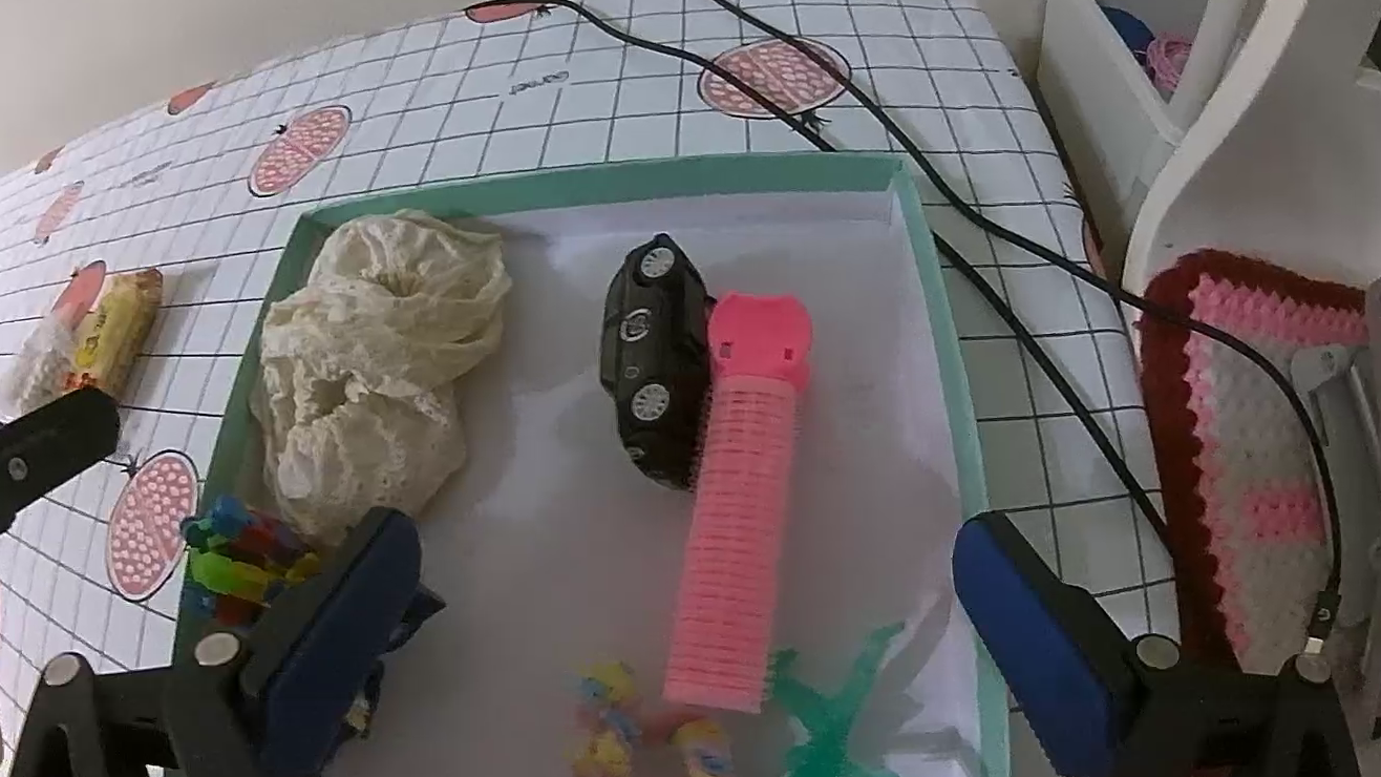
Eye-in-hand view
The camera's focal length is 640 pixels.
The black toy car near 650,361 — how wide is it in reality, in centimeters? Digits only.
3

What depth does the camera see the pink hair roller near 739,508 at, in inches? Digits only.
6

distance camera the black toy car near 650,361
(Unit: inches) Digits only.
6

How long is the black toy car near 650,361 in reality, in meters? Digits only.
0.07

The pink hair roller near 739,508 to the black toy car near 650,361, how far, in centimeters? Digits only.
4

